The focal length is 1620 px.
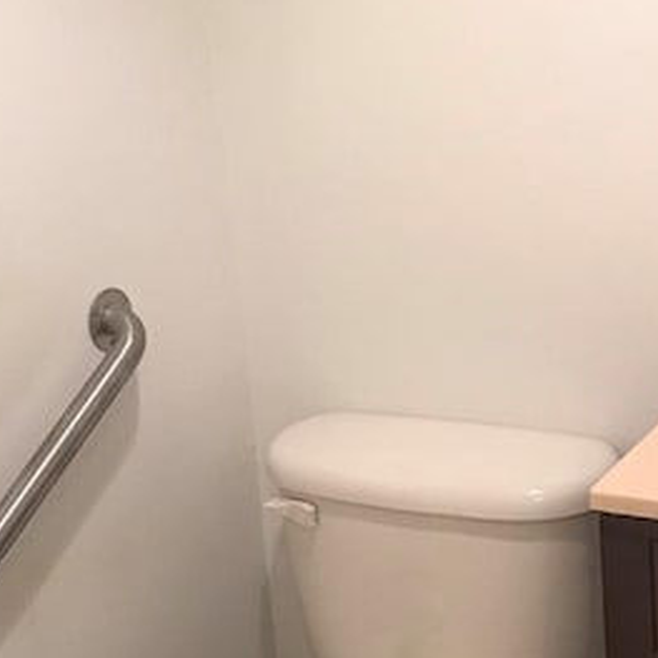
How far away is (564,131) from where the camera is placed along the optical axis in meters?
1.94

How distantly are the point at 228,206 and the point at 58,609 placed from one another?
0.59 metres

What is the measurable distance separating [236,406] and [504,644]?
0.56 meters

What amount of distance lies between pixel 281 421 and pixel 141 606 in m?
0.33

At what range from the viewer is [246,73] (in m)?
2.15

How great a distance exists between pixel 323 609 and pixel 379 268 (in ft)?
1.46

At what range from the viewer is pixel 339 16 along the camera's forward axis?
205 centimetres

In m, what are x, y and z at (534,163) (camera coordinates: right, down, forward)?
(0.25, -0.20, 1.97)

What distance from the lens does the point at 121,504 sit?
2071 mm

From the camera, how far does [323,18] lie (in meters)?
2.07

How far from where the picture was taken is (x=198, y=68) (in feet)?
7.07

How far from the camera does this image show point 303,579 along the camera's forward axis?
2.05 m

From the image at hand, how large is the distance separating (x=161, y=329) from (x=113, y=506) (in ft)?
0.78

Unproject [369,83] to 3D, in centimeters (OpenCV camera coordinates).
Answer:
(5, -31, 206)

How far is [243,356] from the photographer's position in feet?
7.46

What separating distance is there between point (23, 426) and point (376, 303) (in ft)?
1.63

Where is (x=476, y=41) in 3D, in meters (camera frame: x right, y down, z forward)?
(0.18, -0.35, 1.96)

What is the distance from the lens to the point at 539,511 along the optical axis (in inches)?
72.3
